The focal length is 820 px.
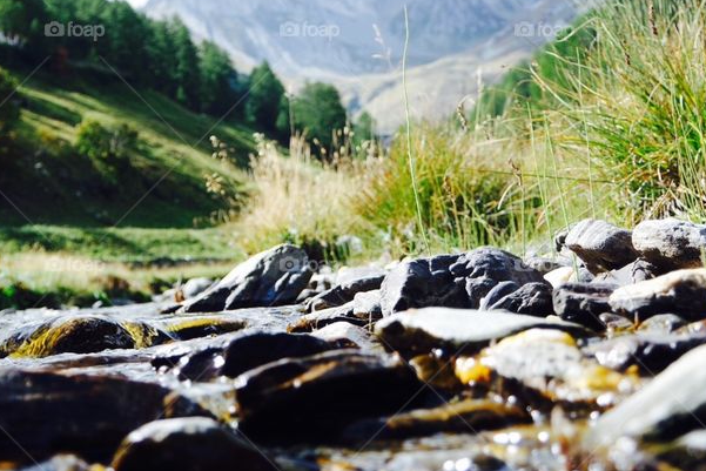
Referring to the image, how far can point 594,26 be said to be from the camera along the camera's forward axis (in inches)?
231

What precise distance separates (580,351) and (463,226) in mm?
4654

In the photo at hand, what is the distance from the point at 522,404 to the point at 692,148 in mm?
3098

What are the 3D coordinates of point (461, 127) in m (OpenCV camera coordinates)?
(1.09, -1.10, 8.59)

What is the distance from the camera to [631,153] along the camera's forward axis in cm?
565

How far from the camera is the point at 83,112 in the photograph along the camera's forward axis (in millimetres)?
55590

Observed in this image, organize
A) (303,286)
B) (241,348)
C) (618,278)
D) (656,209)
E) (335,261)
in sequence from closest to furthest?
(241,348) < (618,278) < (656,209) < (303,286) < (335,261)

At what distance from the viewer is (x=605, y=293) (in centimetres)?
397

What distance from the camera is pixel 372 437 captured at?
2686 mm

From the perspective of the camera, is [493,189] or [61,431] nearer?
[61,431]

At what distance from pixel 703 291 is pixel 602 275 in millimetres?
1176

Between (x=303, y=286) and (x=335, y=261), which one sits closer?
(x=303, y=286)

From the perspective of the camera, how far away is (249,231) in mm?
11091

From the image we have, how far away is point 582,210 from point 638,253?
71.7 inches

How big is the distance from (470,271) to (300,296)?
275 centimetres

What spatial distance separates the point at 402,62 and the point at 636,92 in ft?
5.60

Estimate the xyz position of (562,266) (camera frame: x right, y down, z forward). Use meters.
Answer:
(1.35, 0.21, 5.46)

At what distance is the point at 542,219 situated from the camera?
688 centimetres

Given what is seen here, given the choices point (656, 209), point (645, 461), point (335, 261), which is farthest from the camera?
point (335, 261)

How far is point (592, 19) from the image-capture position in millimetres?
5804

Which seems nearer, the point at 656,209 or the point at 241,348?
the point at 241,348

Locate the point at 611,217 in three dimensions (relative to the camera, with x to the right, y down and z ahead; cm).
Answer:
(181, -12, 595)

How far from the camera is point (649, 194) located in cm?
571
